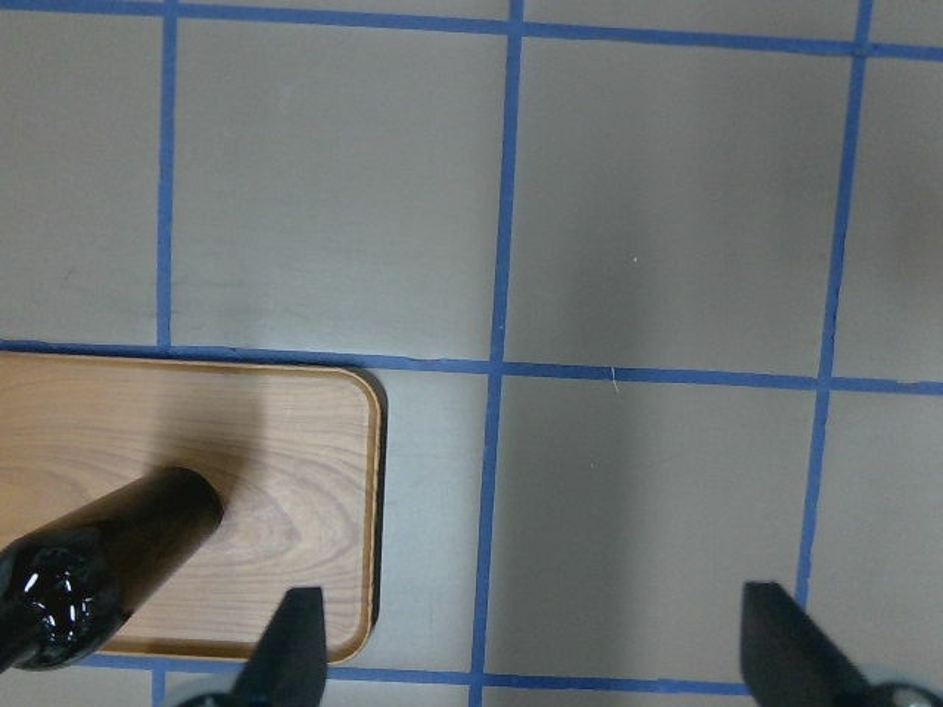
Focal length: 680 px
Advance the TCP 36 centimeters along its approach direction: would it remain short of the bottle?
No

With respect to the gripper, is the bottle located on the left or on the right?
Left

